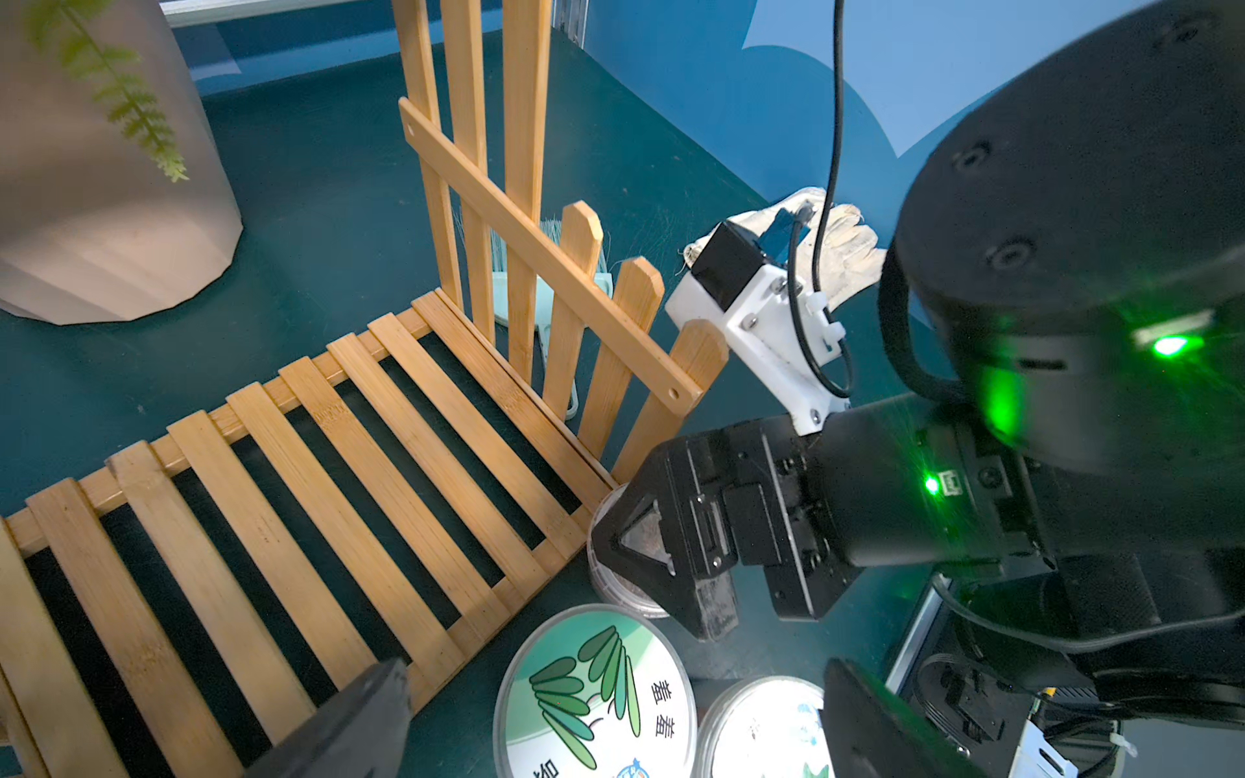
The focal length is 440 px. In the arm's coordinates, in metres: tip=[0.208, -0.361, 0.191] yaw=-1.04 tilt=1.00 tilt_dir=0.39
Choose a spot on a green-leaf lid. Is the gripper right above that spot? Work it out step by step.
Green-leaf lid: at (591, 695)
Going straight down, the gripper lands at: (565, 677)
Offset right in the picture ≈ 0.011 m
Offset up in the picture ≈ -0.007 m
Picture right, in the arm's axes = (cos(yaw), sin(yaw)) = (cos(-1.04), sin(-1.04)) = (0.506, -0.862)
Picture up, in the arm's axes = (-sin(yaw), cos(yaw)) = (0.862, 0.506)
Move = offset right × picture right + offset up × picture up = 0.011 × (0.506, -0.862) + (-0.007) × (0.862, 0.506) = (0.000, -0.013) m
Goal = tip + move = (0.208, -0.361) + (0.000, -0.013) = (0.208, -0.374) m
Distance to move = √(0.000² + (-0.013)²) = 0.013 m
Lined up (within 0.02 m)? 0.013 < 0.02, so yes
